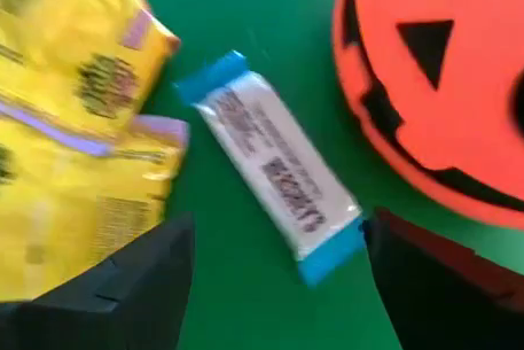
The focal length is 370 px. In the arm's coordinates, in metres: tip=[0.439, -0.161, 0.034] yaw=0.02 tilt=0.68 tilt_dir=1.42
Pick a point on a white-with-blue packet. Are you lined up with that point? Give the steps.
White-with-blue packet: at (271, 166)
Spot straight below the gripper: (264, 237)
Gap right in the picture ≈ 0.002 m
Gap up in the picture ≈ 0.026 m
Picture right, in the arm's axes = (cos(yaw), sin(yaw)) = (cos(0.02), sin(0.02)) = (1.000, 0.020)
Picture up, in the arm's axes = (-sin(yaw), cos(yaw)) = (-0.020, 1.000)
Move = gap right × picture right + gap up × picture up = 0.002 × (1.000, 0.020) + 0.026 × (-0.020, 1.000) = (0.001, 0.026) m
New position = tip + move = (0.439, -0.161) + (0.001, 0.026) = (0.440, -0.135) m
Distance to move = √(0.001² + 0.026²) = 0.026 m
Lined up (within 0.02 m)? 0.026 ≥ 0.02, so no
